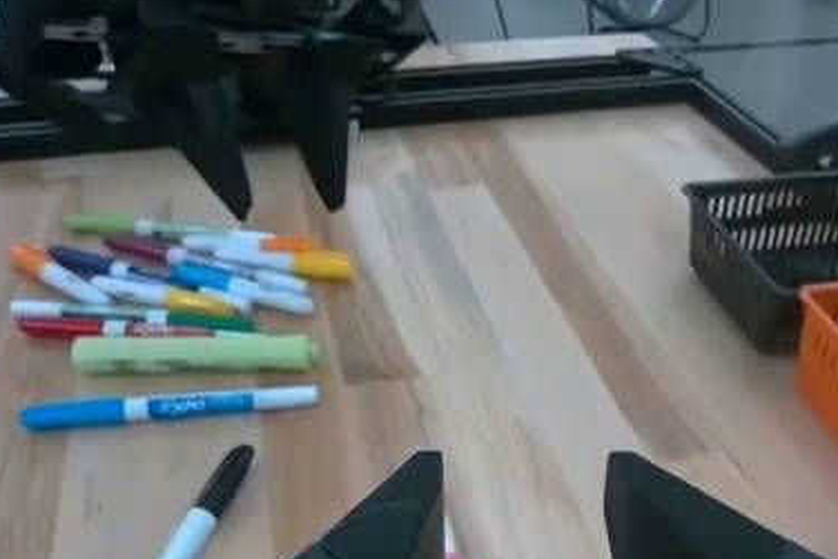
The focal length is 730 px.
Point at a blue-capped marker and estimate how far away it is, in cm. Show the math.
Location: (94, 413)
Edge pixels: (21, 419), (316, 392)
Size in the image = sqrt((316 - 21)^2 + (419 - 392)^2) = 296 px
Physical size ≈ 13.6 cm
Distance from the camera = focal length * physical size / size in the image = 730 * 13.6 / 296 = 33.5 cm
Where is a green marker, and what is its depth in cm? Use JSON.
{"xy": [21, 306], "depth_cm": 39.4}
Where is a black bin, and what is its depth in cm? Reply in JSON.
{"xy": [819, 226], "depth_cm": 47.2}
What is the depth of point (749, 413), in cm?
36.8
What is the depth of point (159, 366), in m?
0.37
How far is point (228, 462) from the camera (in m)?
0.32
